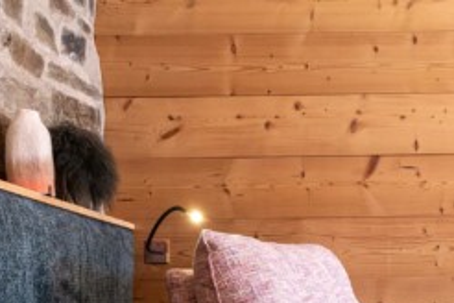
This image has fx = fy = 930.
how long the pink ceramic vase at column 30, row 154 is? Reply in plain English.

From one end to the other, the pink ceramic vase at column 30, row 154 is roughly 0.20 meters.

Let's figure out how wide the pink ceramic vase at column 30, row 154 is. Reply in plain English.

Edge to edge, the pink ceramic vase at column 30, row 154 spans 0.11 meters.

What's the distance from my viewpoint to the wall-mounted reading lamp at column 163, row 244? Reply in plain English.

From where the picture was taken, the wall-mounted reading lamp at column 163, row 244 is about 2.93 meters away.

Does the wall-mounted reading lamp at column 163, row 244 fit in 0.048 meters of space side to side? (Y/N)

N.

